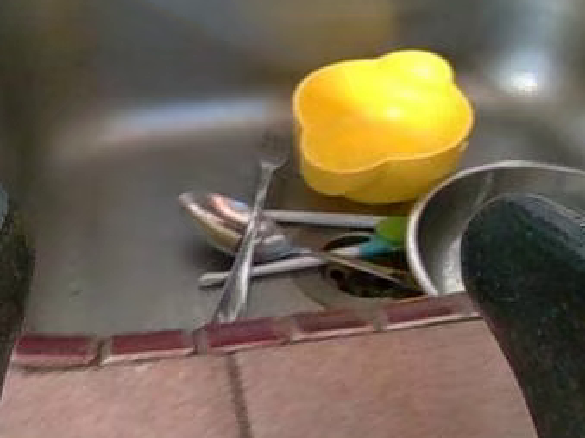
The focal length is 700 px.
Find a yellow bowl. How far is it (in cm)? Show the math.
Location: (380, 125)
Edge pixels: (293, 133), (472, 123)
Span in the image = sqrt((472 - 293)**2 + (133 - 123)**2) = 179 px
True span ~ 10.5 cm
Distance = focal length * true span / span in the image = 700 * 10.5 / 179 = 41.1 cm
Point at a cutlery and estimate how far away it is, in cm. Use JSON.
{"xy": [251, 233], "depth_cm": 39.1}
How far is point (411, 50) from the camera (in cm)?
46.4
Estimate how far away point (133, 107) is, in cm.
45.9
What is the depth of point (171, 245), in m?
0.40
